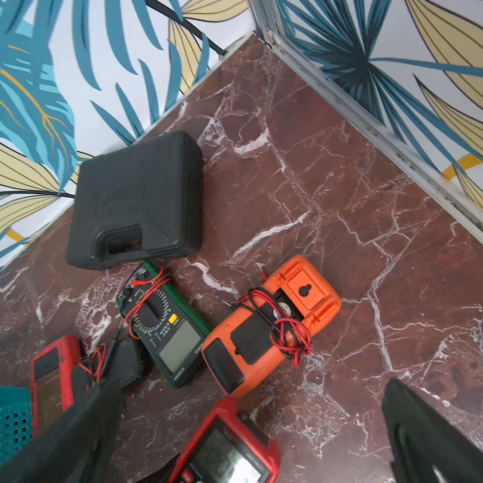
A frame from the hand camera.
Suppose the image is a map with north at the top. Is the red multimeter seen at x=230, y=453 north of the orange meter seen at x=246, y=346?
No.
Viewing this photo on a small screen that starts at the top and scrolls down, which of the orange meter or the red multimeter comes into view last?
The red multimeter.
